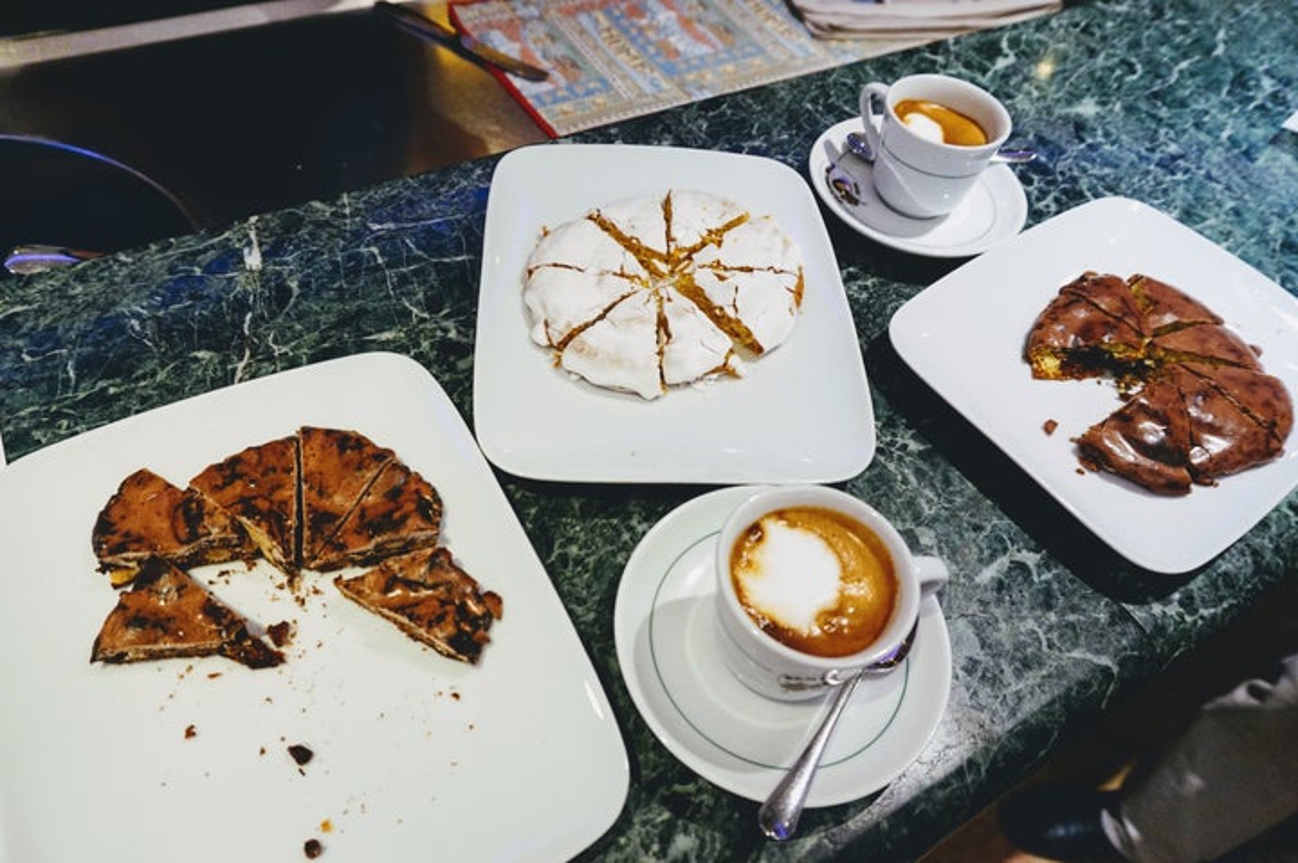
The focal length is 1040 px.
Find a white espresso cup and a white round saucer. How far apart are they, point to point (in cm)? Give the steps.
White espresso cup: at (813, 590), depth ≈ 42.8 cm
White round saucer: at (736, 710), depth ≈ 43.6 cm
Offset in the image plane ≈ 6.1 cm
Depth offset = 43.6 - 42.8 = 0.8 cm
Straight-line distance = √(offset in the image plane² + depth offset²) = √(6.1² + 0.8²) = 6.2 cm
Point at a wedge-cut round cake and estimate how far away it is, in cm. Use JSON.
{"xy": [664, 290], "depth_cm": 58.6}
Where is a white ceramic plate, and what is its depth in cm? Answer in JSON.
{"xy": [684, 422], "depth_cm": 52.2}
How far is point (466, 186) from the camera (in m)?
0.65
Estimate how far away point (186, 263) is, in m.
0.58
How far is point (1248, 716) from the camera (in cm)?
70.9
